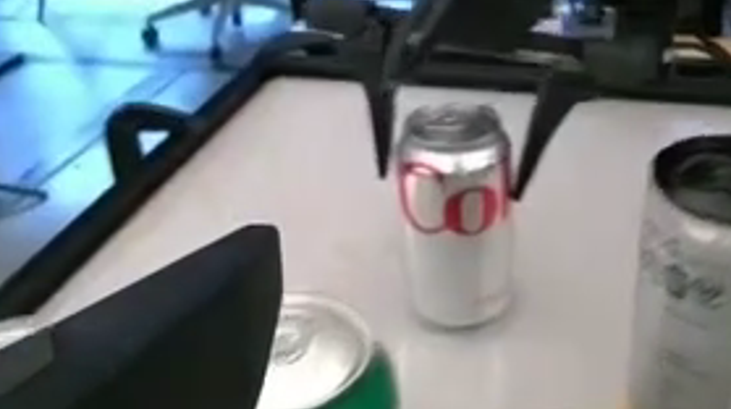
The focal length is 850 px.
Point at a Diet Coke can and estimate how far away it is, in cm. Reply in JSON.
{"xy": [457, 145], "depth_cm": 45.5}
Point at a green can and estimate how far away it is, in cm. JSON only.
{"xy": [328, 407], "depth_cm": 22.8}
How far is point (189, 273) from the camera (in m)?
0.089
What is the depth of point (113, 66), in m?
3.092
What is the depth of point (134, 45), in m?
3.270
